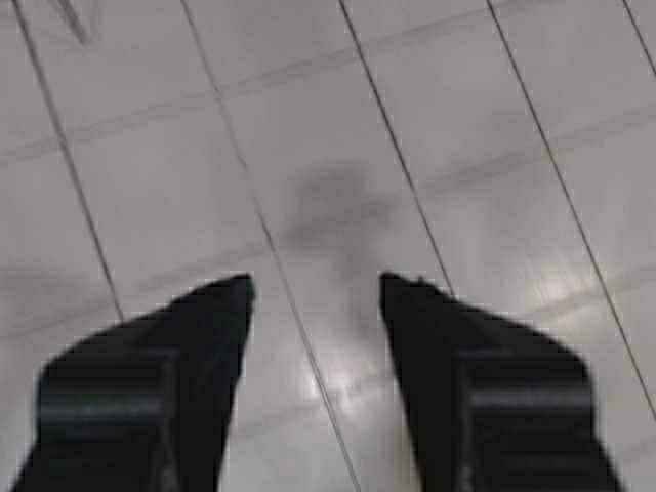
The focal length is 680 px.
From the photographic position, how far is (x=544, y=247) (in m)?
1.168

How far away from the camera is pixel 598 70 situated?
121.6 centimetres

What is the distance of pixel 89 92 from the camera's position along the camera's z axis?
113.7cm

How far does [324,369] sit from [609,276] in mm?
515

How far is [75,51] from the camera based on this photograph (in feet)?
3.747

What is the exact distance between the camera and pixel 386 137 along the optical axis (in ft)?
3.868

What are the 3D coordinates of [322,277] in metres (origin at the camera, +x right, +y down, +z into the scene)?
(-0.010, 0.019, 1.137)

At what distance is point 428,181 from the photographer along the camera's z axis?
1168 mm

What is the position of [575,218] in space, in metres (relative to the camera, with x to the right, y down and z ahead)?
(0.429, -0.082, 1.179)

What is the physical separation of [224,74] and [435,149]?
384mm

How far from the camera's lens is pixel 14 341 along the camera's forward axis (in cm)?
107.4

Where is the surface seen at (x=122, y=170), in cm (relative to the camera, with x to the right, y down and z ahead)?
(-34.1, -15.8, 112.8)

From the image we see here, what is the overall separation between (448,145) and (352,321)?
35.0 centimetres

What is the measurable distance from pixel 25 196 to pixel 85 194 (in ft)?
0.309

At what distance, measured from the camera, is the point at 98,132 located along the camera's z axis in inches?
44.55

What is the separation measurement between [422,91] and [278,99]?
25.3cm

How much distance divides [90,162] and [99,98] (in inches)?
4.34

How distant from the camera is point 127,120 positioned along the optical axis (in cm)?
113.9
